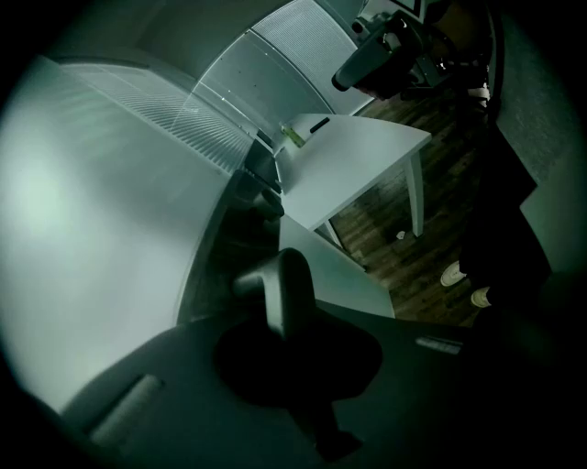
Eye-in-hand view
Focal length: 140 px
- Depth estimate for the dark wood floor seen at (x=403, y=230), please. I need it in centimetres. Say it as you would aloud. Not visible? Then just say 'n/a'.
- Eighty-five centimetres
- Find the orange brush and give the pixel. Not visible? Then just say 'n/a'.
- n/a
